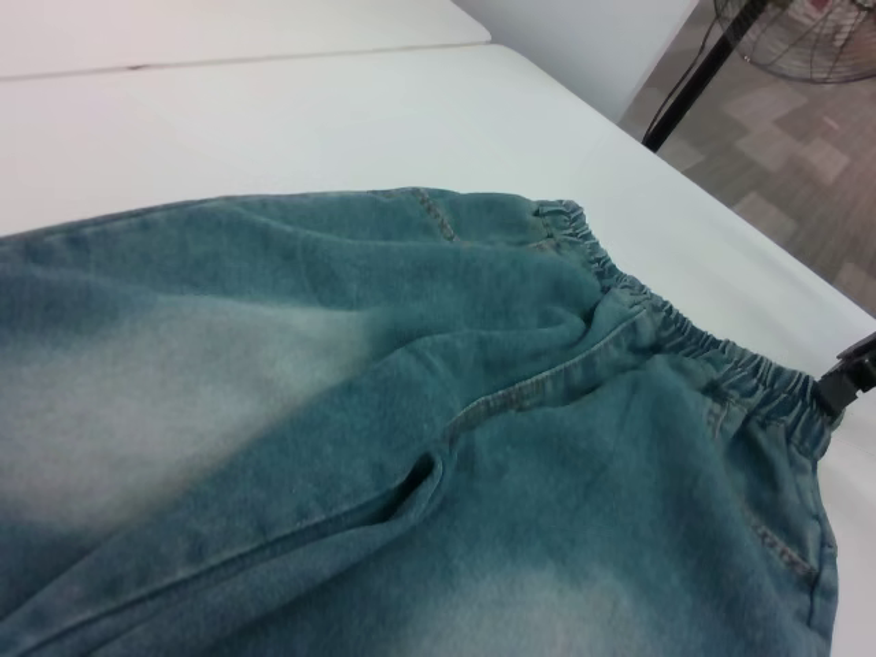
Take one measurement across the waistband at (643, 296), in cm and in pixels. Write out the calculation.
Actual span ≈ 21.7 cm
Opposite edges: (542, 221), (829, 433)
Span in the image = sqrt((829 - 542)^2 + (433 - 221)^2) = 357 px
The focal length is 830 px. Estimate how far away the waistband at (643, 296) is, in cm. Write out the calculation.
Depth = focal length * actual span / span in the image = 830 * 21.7 / 357 = 50.5 cm
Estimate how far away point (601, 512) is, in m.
0.379
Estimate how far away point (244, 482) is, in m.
0.278
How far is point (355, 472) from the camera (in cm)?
31.0
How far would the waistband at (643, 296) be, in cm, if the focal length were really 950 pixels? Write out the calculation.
Depth = focal length * actual span / span in the image = 950 * 21.7 / 357 = 57.7 cm
